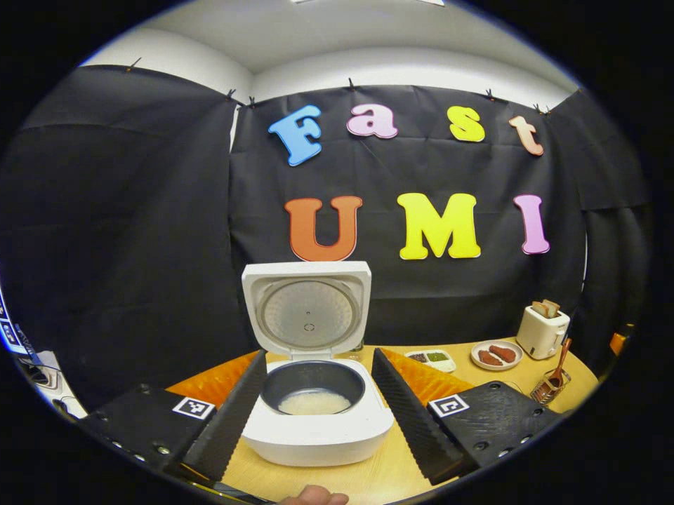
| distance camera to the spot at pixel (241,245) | 86.7 cm. |
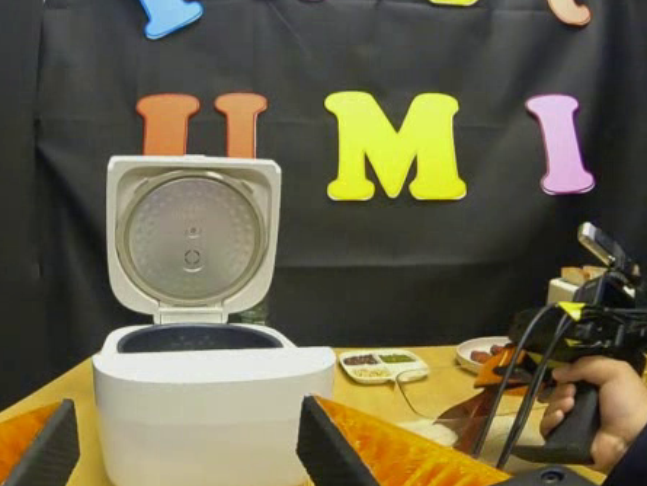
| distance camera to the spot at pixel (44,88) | 90.2 cm. |
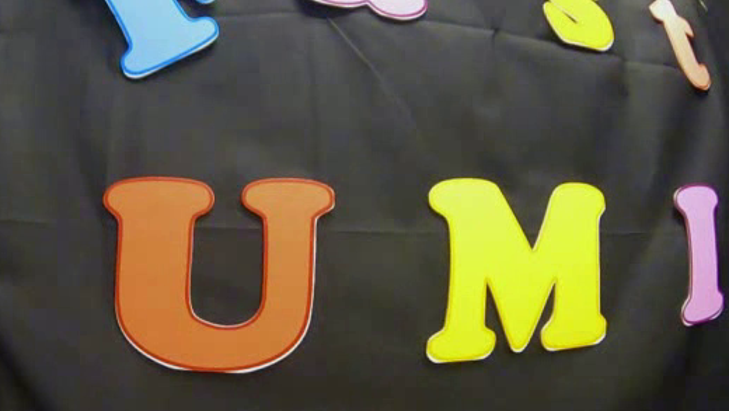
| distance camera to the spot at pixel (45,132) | 49.5 cm. |
